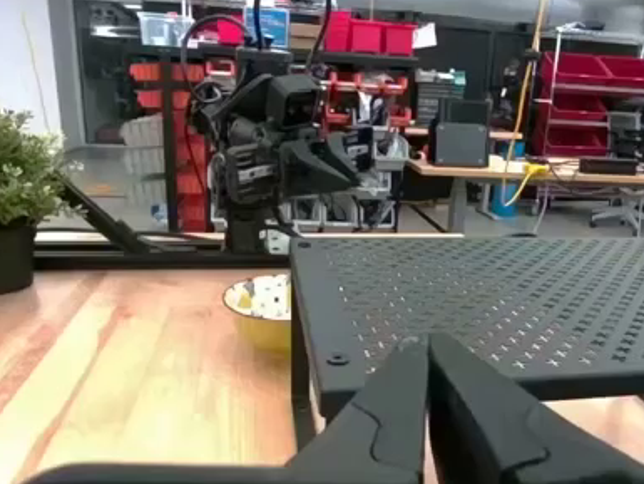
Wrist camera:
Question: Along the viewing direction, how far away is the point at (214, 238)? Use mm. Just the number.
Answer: 851

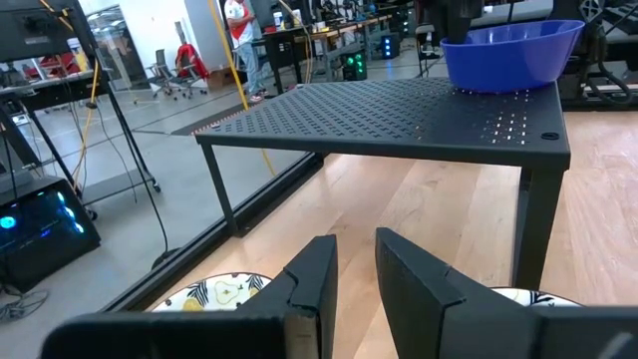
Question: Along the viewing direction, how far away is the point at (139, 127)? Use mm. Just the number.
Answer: 3477

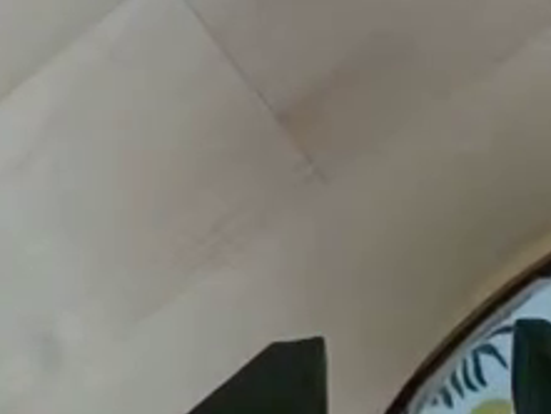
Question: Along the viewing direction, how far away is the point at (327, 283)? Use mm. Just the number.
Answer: 149

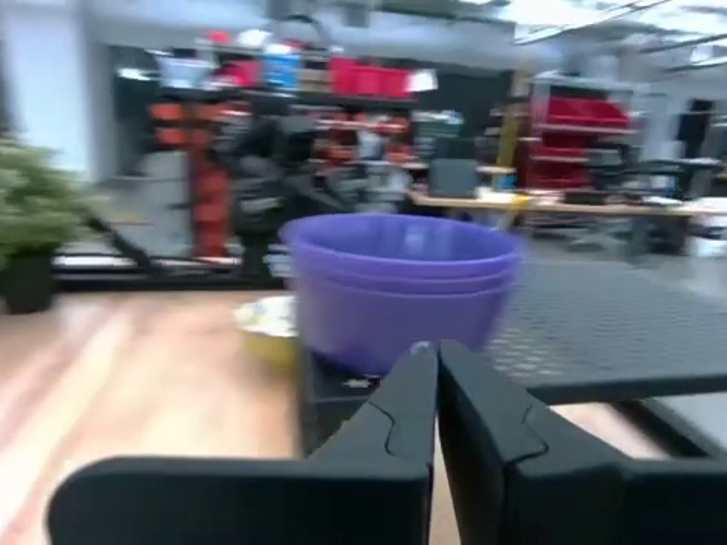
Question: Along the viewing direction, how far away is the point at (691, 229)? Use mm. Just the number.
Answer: 4433

